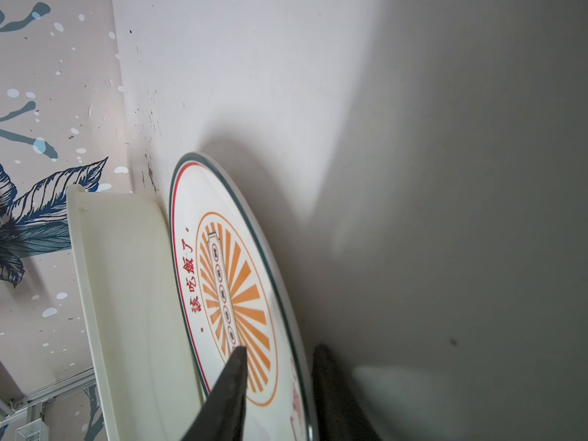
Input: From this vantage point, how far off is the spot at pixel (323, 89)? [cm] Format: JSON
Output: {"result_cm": 7.2}
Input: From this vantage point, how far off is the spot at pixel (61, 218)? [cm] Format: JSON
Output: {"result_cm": 52.4}
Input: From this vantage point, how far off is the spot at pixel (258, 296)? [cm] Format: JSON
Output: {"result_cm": 11.2}
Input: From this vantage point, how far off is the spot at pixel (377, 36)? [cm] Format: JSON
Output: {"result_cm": 5.8}
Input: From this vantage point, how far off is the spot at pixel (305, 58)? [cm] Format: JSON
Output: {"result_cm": 7.5}
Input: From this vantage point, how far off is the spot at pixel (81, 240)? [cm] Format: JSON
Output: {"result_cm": 22.3}
